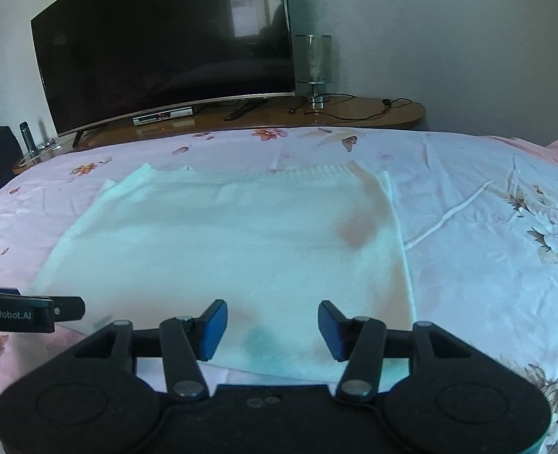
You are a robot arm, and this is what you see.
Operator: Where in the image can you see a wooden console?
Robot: (357, 113)
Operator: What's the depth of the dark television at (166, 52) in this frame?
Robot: Close to 84.4 centimetres.
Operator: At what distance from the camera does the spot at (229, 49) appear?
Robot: Around 83.1 centimetres.
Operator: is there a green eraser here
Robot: No
